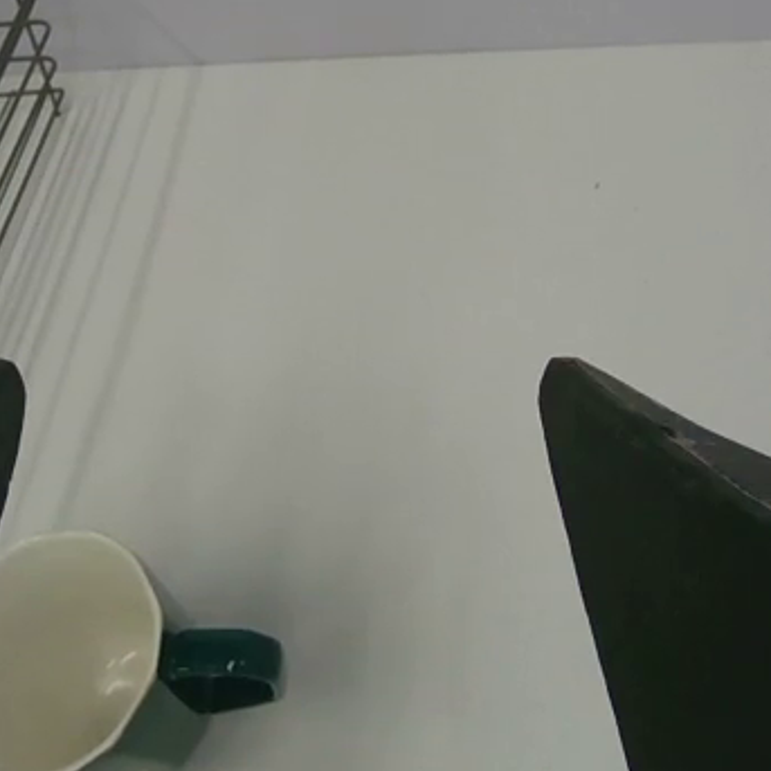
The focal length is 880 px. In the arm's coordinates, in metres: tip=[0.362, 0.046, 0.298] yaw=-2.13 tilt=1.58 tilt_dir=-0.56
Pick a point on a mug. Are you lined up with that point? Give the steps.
Mug: pixel (88, 686)
Where the gripper would land if lowered straight down: (413, 746)
Error right in the image ≈ -0.137 m
Error up in the image ≈ 0.025 m
Image right, in the arm's axes = (cos(yaw), sin(yaw)) = (cos(-2.13), sin(-2.13)) = (-0.531, -0.848)
Image up, in the arm's axes = (-sin(yaw), cos(yaw)) = (0.848, -0.531)
Move = error right × image right + error up × image up = -0.137 × (-0.531, -0.848) + 0.025 × (0.848, -0.531) = (0.094, 0.103) m
Target = tip + move = (0.362, 0.046) + (0.094, 0.103) = (0.456, 0.149) m
Distance to move = √(0.094² + 0.103²) = 0.139 m
Lined up (within 0.02 m)? 0.139 ≥ 0.02, so no
